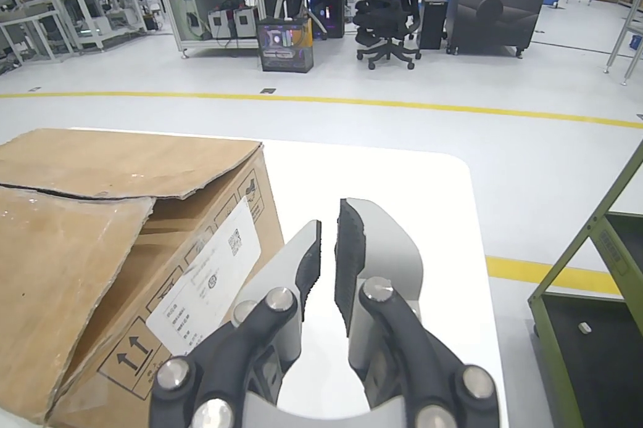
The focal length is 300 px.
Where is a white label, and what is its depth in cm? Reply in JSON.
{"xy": [192, 309], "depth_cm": 20.9}
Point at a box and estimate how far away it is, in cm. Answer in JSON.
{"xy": [71, 233], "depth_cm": 17.5}
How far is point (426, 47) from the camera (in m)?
2.94
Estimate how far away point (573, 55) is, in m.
2.79
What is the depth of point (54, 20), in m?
3.58
